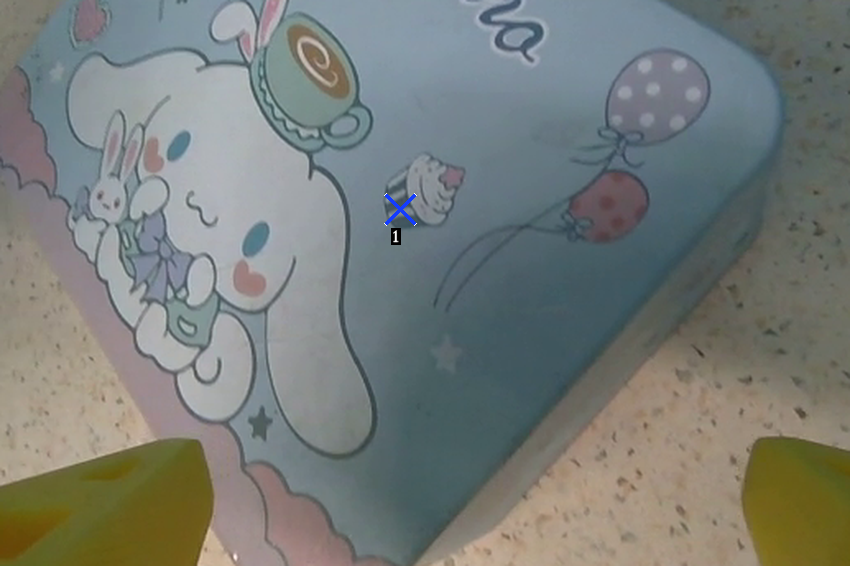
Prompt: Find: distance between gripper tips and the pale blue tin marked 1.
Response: roughly 0.05 metres

